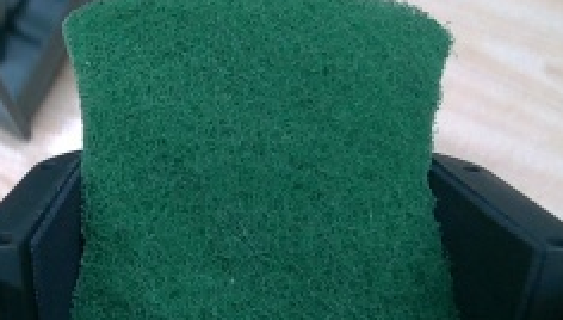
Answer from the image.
Prompt: In this picture, how far from the camera is the surface at (320, 151)?
[A] 0.05 m [B] 0.08 m [C] 0.14 m
Response: [B] 0.08 m

Prompt: checking depth order, the surface at (430, 168) or the surface at (15, 249) nearer the camera?
[A] the surface at (15, 249) [B] the surface at (430, 168)
Response: [A] the surface at (15, 249)

Prompt: Between the surface at (41, 316) and the surface at (430, 168), what's the distance?
[A] 0.07 m [B] 0.02 m [C] 0.01 m [D] 0.04 m
Response: [A] 0.07 m

